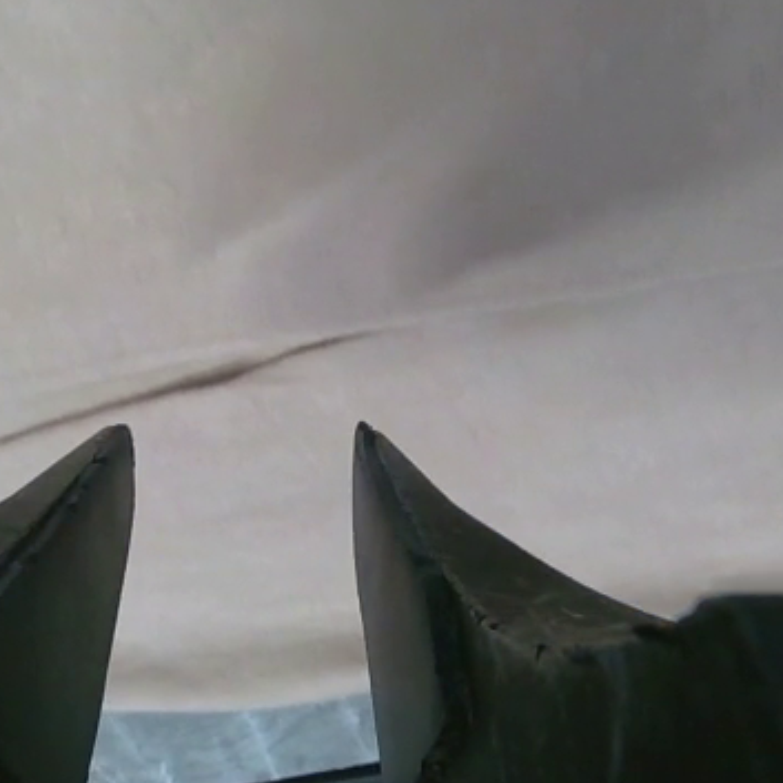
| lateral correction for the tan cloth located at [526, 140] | Right |
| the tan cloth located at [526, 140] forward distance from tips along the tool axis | 2 inches |
